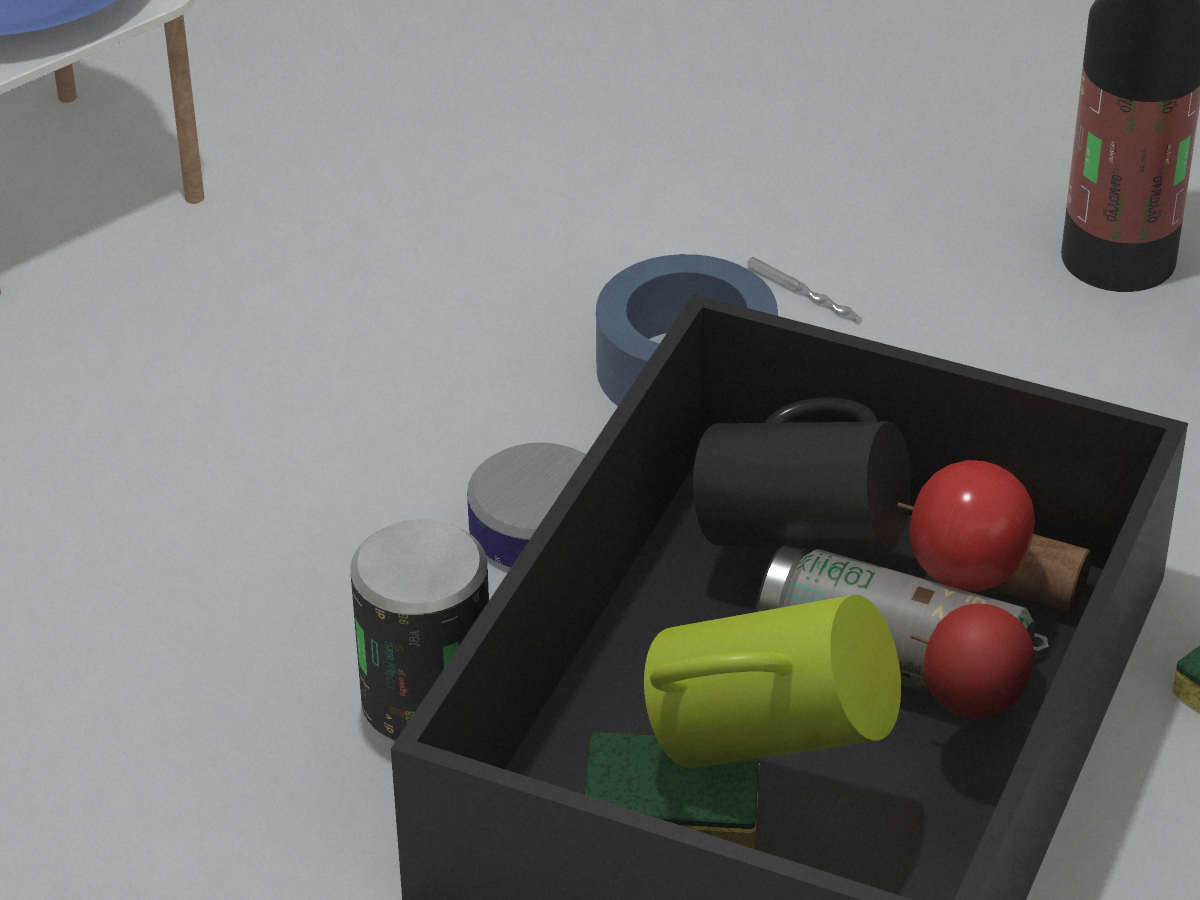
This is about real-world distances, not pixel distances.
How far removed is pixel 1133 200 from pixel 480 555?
1.795 feet

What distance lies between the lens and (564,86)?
2.168 meters

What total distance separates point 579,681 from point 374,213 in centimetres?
47.0

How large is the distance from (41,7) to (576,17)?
452 mm

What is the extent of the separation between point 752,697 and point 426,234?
0.594 metres

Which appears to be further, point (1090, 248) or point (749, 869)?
point (1090, 248)

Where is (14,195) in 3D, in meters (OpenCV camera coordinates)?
(-0.400, -0.174, 2.074)

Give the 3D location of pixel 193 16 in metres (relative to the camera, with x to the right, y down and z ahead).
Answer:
(-0.300, -0.320, 2.241)

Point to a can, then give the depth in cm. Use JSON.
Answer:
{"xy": [412, 612], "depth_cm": 161.0}

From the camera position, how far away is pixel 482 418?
189.3cm

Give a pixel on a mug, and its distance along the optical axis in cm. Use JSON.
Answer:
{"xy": [803, 479], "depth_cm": 169.4}

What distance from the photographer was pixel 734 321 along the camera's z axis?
1780 millimetres

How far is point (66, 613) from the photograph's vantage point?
69.46 inches

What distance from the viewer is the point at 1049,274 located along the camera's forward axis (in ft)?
6.560

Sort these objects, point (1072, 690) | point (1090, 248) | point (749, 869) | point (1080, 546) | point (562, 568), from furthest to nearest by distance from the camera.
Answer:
point (1090, 248)
point (1080, 546)
point (562, 568)
point (1072, 690)
point (749, 869)

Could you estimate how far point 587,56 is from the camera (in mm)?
2197

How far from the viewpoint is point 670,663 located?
1.536 m

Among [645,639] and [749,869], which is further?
[645,639]

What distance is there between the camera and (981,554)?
1.667m
